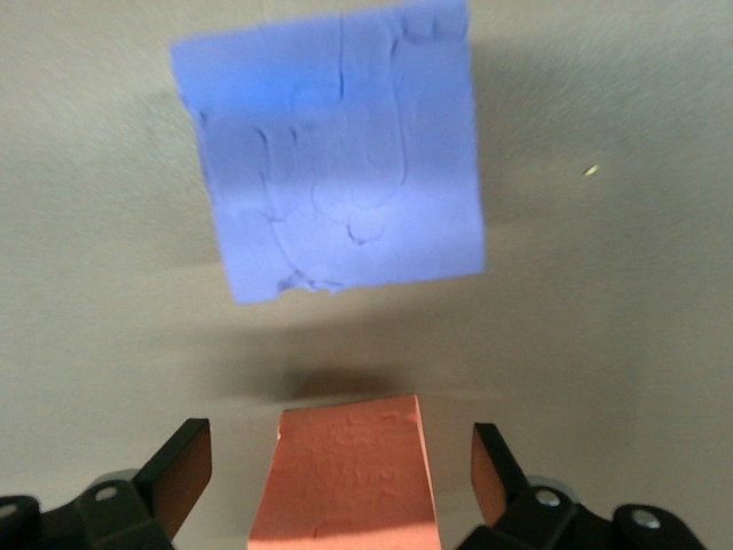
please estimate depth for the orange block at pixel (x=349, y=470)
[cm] The camera is 15.5 cm from the orange block at pixel (x=349, y=470).
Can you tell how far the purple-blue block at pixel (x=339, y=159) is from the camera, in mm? Looks like 97 mm.
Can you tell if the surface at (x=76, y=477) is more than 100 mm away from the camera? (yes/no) Yes.
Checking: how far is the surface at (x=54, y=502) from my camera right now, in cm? About 20.7 cm from the camera.
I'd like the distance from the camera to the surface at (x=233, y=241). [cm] It's 10.1 cm away.
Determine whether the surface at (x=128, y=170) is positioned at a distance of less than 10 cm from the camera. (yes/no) No.
